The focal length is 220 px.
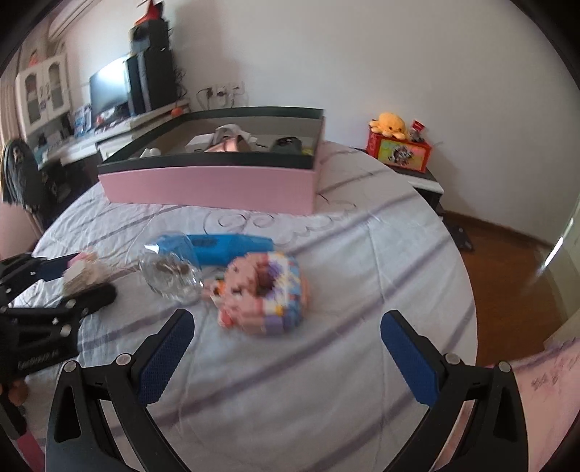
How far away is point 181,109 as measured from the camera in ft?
2.987

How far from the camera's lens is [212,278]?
0.494 ft

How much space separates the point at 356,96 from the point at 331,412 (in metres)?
1.317

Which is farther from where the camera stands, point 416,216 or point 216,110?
point 216,110

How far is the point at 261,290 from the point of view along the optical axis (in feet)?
0.416

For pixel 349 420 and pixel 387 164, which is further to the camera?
pixel 387 164

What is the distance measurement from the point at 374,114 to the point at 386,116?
0.166m

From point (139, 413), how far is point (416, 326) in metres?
0.147

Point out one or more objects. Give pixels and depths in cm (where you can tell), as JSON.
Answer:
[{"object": "wooden floor", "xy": [508, 283]}, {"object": "pink box", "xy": [218, 189], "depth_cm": 19.9}, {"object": "blue case", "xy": [225, 249], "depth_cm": 15.2}, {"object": "bed", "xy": [326, 399], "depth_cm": 9.3}, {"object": "clear glass jar", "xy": [170, 278]}, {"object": "yellow plush", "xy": [392, 125], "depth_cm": 88.3}]

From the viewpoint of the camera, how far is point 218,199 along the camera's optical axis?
0.207 meters

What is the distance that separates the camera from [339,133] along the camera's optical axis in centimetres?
114.2

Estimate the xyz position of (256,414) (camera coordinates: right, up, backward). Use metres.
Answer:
(-0.014, -0.082, -0.088)

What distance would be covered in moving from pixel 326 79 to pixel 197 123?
3.132 ft

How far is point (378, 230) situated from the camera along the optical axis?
0.184m

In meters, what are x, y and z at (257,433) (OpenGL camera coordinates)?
(-0.014, -0.089, -0.081)

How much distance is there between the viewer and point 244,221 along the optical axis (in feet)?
0.647

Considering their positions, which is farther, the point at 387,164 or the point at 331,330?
the point at 387,164

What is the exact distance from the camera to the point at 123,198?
0.228 meters
